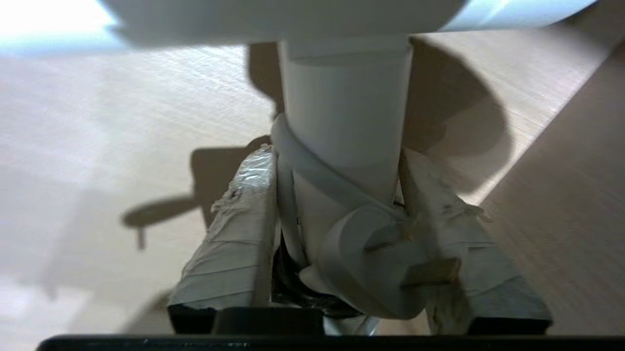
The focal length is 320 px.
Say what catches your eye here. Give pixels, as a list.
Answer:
- white plug (385, 258)

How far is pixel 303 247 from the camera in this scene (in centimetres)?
10.1
